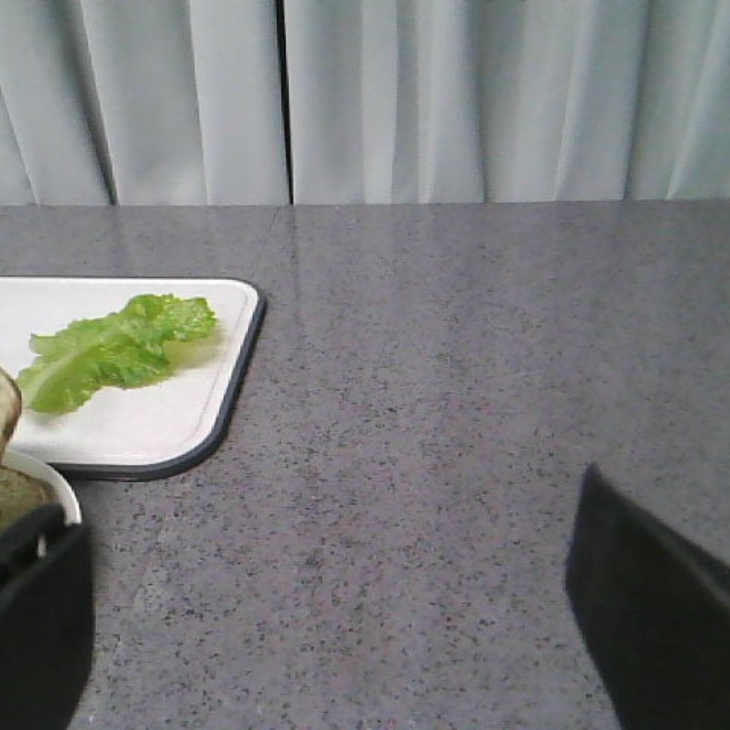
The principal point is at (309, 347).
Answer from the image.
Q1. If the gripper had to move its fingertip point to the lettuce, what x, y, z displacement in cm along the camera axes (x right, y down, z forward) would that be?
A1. (-14.0, -3.0, 40.5)

